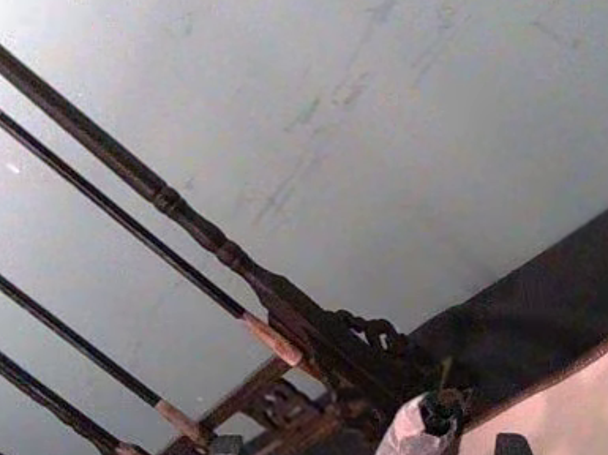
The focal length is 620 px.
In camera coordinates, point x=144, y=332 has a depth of 66.9 cm.
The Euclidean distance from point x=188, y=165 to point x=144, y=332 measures 24.5 cm.
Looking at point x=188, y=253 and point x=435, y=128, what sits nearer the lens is point x=435, y=128.
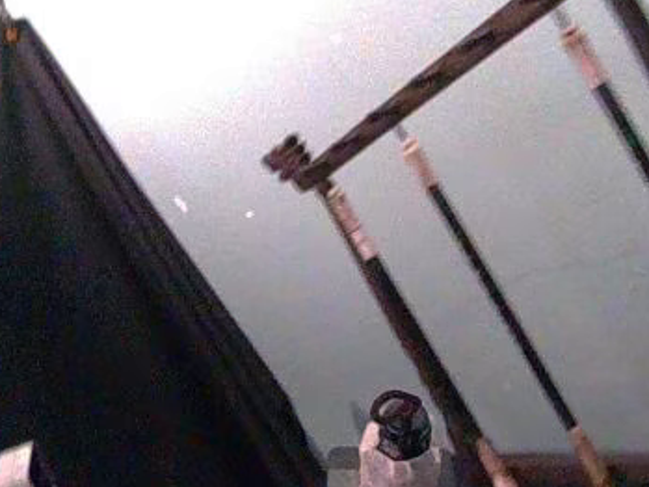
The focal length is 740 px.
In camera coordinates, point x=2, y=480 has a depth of 45.5 cm.
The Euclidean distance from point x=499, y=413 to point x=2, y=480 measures 47.4 cm.
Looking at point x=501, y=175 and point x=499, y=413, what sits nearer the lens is point x=501, y=175.
